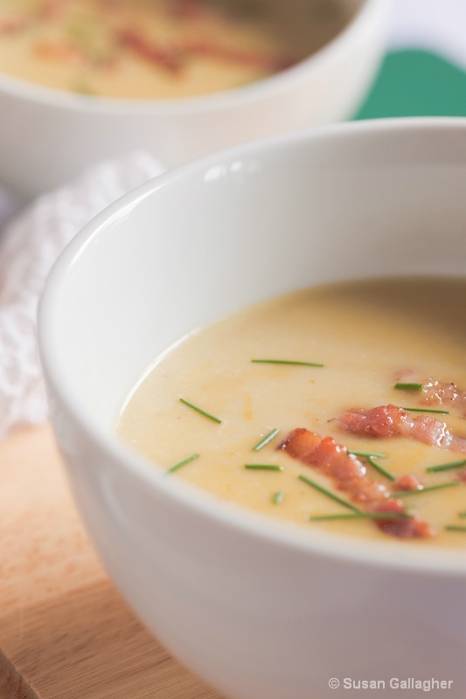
<question>Which object lies further away from the lens, the point at column 136, row 505 or the point at column 325, row 400? Answer in a sentence.</question>
<answer>The point at column 325, row 400 is deeper.</answer>
<question>how far away is the crispy bacon piece @ column 353, row 481 from the camera in this shot
A rough figure will do. Tell me briefly.</question>
<answer>0.31 meters from the camera.</answer>
<question>Distance of the point at column 386, row 261 from the lens? A rough figure will do. Tell me briefly.</question>
<answer>Depth: 0.40 meters.</answer>
<question>Given the green chive garnish @ column 360, row 515 and the point at column 290, row 403, return the one farther from the camera. Answer in a sentence.</question>
<answer>The point at column 290, row 403 is further away.</answer>
<question>how far is the point at column 325, row 400 from the green chive garnish @ column 360, row 515 in real life
A rough figure will do. Tell me briefly.</question>
<answer>roughly 0.05 meters</answer>
